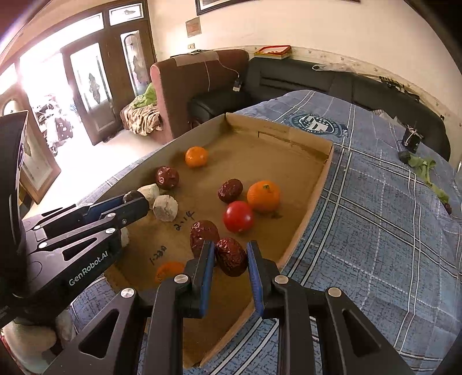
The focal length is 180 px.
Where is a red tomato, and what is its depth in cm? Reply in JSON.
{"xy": [238, 216], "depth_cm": 15.8}
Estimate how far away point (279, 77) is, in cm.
115.0
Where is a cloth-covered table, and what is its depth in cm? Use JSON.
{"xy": [375, 231], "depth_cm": 15.6}
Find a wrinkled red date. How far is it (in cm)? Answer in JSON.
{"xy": [231, 258], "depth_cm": 11.1}
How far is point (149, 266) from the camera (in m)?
0.152
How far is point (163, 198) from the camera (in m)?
0.176
